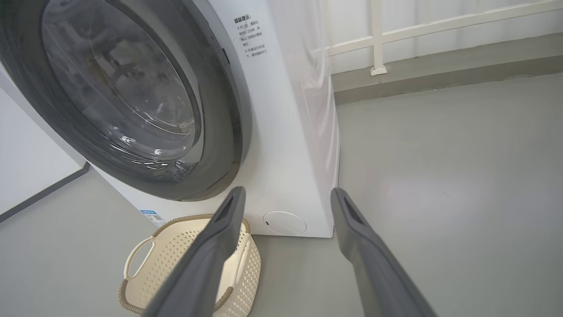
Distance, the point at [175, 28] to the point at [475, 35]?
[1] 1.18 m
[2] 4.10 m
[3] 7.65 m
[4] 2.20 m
[1] 1.18 m
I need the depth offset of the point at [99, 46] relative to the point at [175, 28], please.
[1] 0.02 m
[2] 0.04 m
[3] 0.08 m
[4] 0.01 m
[3] 0.08 m
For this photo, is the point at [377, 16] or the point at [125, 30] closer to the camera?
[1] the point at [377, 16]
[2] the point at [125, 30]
[2] the point at [125, 30]
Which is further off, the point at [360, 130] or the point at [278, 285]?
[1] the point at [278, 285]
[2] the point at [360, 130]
[2] the point at [360, 130]
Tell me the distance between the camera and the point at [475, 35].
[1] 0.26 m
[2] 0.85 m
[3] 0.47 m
[2] 0.85 m
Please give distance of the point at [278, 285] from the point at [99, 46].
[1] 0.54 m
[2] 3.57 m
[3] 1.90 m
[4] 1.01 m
[1] 0.54 m
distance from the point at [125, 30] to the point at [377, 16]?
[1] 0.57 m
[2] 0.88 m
[2] 0.88 m
